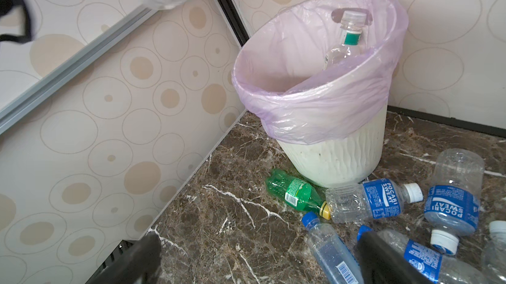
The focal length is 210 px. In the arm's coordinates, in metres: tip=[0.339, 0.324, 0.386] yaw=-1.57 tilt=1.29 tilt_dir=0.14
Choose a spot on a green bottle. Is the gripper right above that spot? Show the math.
Green bottle: pixel (293, 194)
Spot straight below the gripper: below the image
Offset right in the image ≈ -0.055 m
Offset up in the image ≈ 0.185 m
Image right, in the arm's axes = (cos(yaw), sin(yaw)) = (cos(-1.57), sin(-1.57)) = (0.001, -1.000)
Image up, in the arm's axes = (-sin(yaw), cos(yaw)) = (1.000, 0.001)
Move = offset right × image right + offset up × image up = -0.055 × (0.001, -1.000) + 0.185 × (1.000, 0.001) = (0.185, 0.055) m
Goal = tip + move = (0.339, 0.324) + (0.185, 0.055) = (0.524, 0.379) m
Length of the move = √(0.185² + 0.055²) = 0.193 m
Lined up (within 0.02 m)? 0.193 ≥ 0.02, so no
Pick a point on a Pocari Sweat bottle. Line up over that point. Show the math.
Pocari Sweat bottle: pixel (370, 201)
Spot straight below the gripper: below the image
Offset right in the image ≈ 0.083 m
Offset up in the image ≈ 0.144 m
Image right, in the arm's axes = (cos(yaw), sin(yaw)) = (cos(-1.57), sin(-1.57)) = (0.001, -1.000)
Image up, in the arm's axes = (-sin(yaw), cos(yaw)) = (1.000, 0.001)
Move = offset right × image right + offset up × image up = 0.083 × (0.001, -1.000) + 0.144 × (1.000, 0.001) = (0.144, -0.083) m
Goal = tip + move = (0.339, 0.324) + (0.144, -0.083) = (0.483, 0.241) m
Length of the move = √(0.144² + (-0.083)²) = 0.166 m
Already lined up (within 0.02 m)? 0.166 ≥ 0.02, so no
